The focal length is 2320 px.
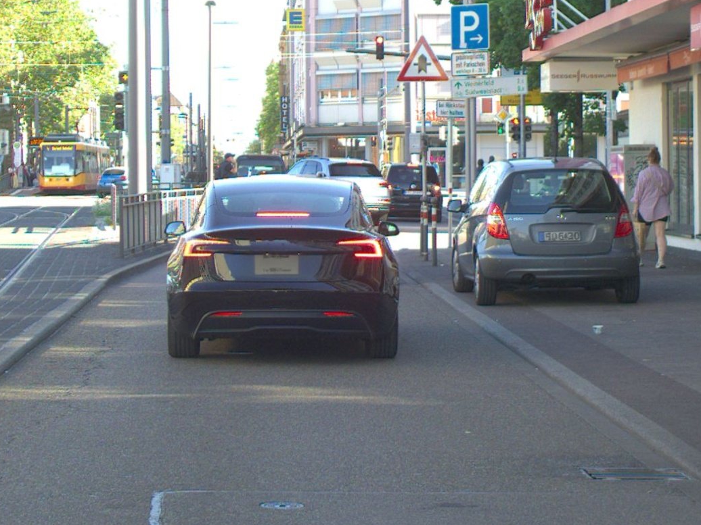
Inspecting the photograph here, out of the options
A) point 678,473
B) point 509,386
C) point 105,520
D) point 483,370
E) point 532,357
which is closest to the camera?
point 105,520

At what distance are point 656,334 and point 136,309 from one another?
6614 mm

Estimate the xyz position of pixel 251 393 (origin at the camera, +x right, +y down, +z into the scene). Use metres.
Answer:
(-0.67, 0.88, 15.74)

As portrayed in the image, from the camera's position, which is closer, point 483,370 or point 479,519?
point 479,519

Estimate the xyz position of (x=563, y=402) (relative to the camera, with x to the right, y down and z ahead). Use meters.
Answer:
(1.41, 0.92, 15.48)

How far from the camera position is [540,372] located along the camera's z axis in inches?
699

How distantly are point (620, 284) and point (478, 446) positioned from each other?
12.3 m

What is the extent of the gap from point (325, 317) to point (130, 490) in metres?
6.43

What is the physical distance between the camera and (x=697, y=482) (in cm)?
1163

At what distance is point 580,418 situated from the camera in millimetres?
14455

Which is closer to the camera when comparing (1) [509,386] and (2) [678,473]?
(2) [678,473]

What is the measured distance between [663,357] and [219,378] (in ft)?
12.3

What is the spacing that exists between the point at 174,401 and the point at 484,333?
6.78 meters

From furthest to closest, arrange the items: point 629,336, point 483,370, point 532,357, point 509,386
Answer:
point 629,336 > point 532,357 > point 483,370 > point 509,386

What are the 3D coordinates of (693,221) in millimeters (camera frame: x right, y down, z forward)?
(5460, -655, 37078)

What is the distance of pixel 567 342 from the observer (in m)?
20.2

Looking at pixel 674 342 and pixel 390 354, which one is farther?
pixel 674 342

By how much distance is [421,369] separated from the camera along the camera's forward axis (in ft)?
58.5

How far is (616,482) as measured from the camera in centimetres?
1152

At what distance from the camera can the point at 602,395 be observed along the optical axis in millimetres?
15624

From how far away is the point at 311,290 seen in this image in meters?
17.4

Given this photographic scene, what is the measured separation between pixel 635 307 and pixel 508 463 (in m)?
12.9

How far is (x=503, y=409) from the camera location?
49.0 ft
